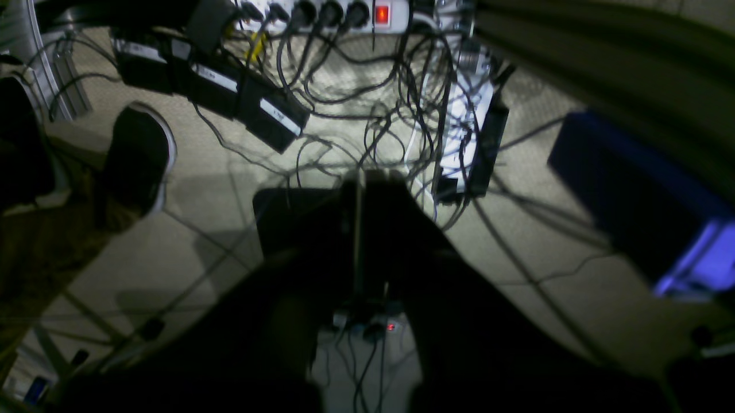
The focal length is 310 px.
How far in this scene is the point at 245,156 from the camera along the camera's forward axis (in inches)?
29.30
